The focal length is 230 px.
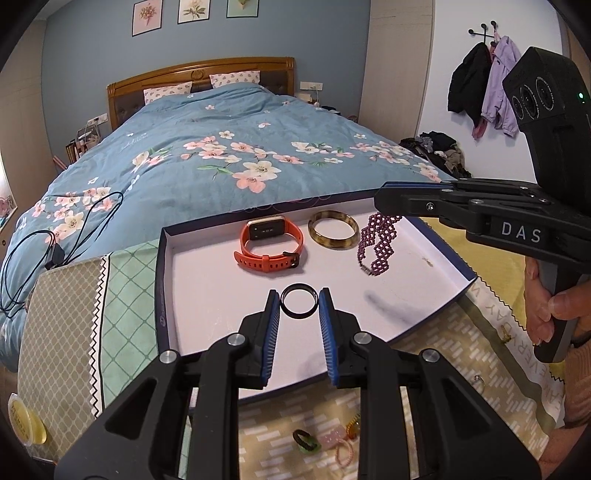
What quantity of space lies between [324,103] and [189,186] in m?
2.294

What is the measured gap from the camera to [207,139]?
0.674m

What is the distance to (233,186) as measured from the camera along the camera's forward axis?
17.81 inches

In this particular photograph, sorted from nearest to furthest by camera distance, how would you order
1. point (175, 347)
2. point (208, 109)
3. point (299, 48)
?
point (175, 347)
point (208, 109)
point (299, 48)

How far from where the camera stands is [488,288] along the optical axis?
212mm

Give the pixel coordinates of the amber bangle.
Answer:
(333, 230)

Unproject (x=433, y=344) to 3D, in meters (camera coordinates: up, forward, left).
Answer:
(-0.098, 0.167, -0.125)

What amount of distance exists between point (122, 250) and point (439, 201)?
12.55 inches

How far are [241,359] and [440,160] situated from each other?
173.2 cm

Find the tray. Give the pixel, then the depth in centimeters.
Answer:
(166,281), 19.1 centimeters

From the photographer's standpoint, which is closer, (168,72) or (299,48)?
(168,72)

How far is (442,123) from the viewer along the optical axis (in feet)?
4.659

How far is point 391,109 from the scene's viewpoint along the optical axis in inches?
74.57

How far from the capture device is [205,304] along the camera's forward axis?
0.188 meters

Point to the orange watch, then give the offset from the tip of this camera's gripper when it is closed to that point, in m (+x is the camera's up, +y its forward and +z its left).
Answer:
(272,246), offset (0.026, 0.119, 0.028)

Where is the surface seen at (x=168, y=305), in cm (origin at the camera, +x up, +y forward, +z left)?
(-6.0, 17.4, 11.6)

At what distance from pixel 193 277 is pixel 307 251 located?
123 mm

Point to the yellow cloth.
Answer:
[455, 248]

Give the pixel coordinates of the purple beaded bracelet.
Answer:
[377,244]

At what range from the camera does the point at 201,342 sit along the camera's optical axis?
0.525 feet

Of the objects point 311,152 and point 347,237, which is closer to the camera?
point 347,237

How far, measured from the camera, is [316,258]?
24.1cm

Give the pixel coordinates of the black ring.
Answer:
[299,302]
